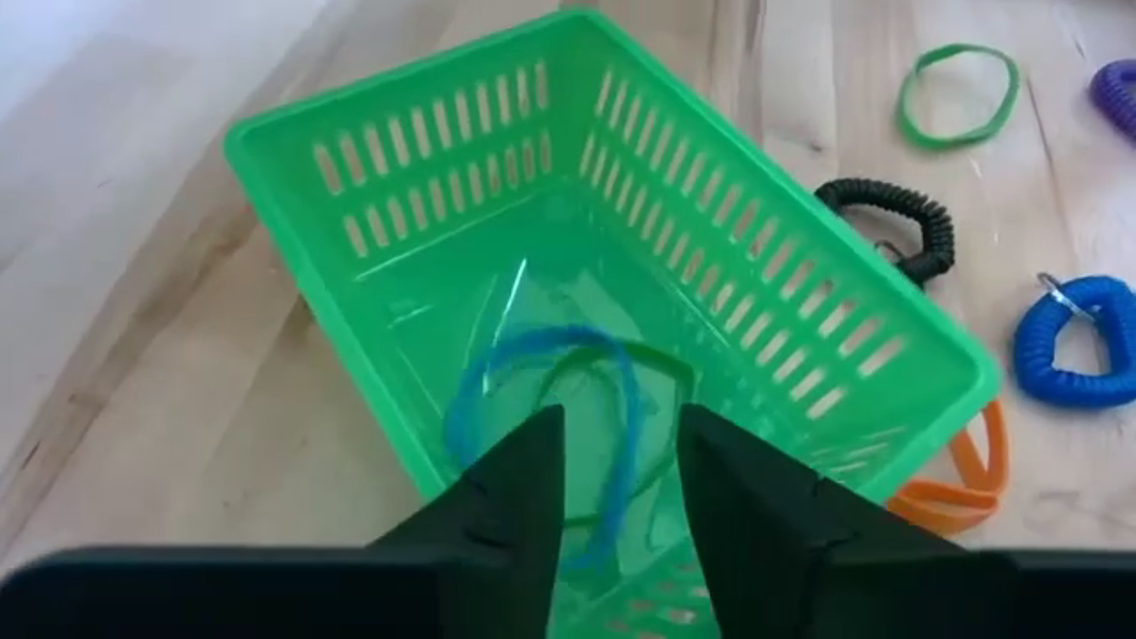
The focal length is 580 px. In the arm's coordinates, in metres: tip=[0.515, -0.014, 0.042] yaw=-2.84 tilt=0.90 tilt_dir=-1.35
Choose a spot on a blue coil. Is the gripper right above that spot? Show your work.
Blue coil: at (1078, 338)
Going straight down, the gripper lands at: (593, 498)
Offset right in the image ~ 0.170 m
Offset up in the image ~ 0.057 m
Image right, in the arm's axes = (cos(yaw), sin(yaw)) = (cos(-2.84), sin(-2.84)) = (-0.955, -0.297)
Image up, in the arm's axes = (-sin(yaw), cos(yaw)) = (0.297, -0.955)
Move = offset right * image right + offset up * image up = 0.170 * (-0.955, -0.297) + 0.057 * (0.297, -0.955) = (-0.145, -0.105) m
New position = tip + move = (0.515, -0.014) + (-0.145, -0.105) = (0.370, -0.119) m
Length of the move = sqrt((-0.145)**2 + (-0.105)**2) = 0.179 m
Lined up (within 0.02 m)? 0.179 >= 0.02, so no
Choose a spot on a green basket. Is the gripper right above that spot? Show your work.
Green basket: at (746, 251)
Going straight down, the gripper lands at: (593, 498)
Offset right in the image ~ 0.040 m
Offset up in the image ~ 0.060 m
Image right, in the arm's axes = (cos(yaw), sin(yaw)) = (cos(-2.84), sin(-2.84)) = (-0.955, -0.297)
Image up, in the arm's axes = (-sin(yaw), cos(yaw)) = (0.297, -0.955)
Move = offset right * image right + offset up * image up = 0.040 * (-0.955, -0.297) + 0.060 * (0.297, -0.955) = (-0.020, -0.069) m
New position = tip + move = (0.515, -0.014) + (-0.020, -0.069) = (0.495, -0.083) m
Length of the move = sqrt((-0.020)**2 + (-0.069)**2) = 0.072 m
Lined up (within 0.02 m)? 0.072 >= 0.02, so no
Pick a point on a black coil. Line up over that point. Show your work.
Black coil: at (888, 220)
Going straight down, the gripper lands at: (593, 498)
Offset right in the image ~ 0.115 m
Offset up in the image ~ 0.106 m
Image right, in the arm's axes = (cos(yaw), sin(yaw)) = (cos(-2.84), sin(-2.84)) = (-0.955, -0.297)
Image up, in the arm's axes = (-sin(yaw), cos(yaw)) = (0.297, -0.955)
Move = offset right * image right + offset up * image up = 0.115 * (-0.955, -0.297) + 0.106 * (0.297, -0.955) = (-0.078, -0.135) m
New position = tip + move = (0.515, -0.014) + (-0.078, -0.135) = (0.437, -0.149) m
Length of the move = sqrt((-0.078)**2 + (-0.135)**2) = 0.156 m
Lined up before the move (within 0.02 m)? 0.156 >= 0.02, so no
